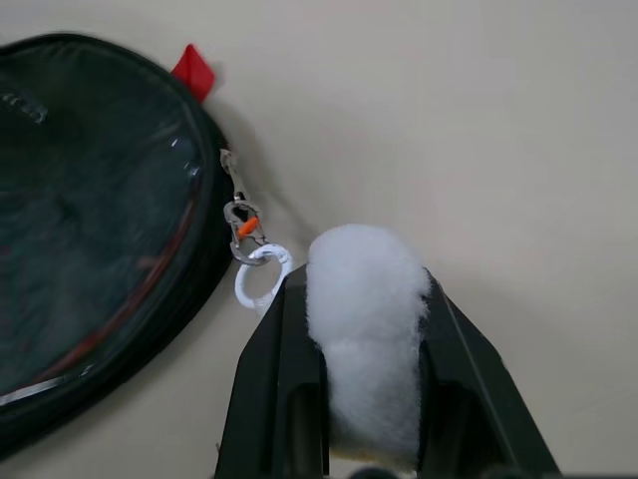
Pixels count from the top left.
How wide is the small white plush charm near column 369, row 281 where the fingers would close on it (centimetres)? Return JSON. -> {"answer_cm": 1.7}
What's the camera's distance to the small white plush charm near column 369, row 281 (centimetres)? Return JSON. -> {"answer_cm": 6.7}
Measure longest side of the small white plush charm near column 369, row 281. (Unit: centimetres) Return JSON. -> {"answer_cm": 4.0}
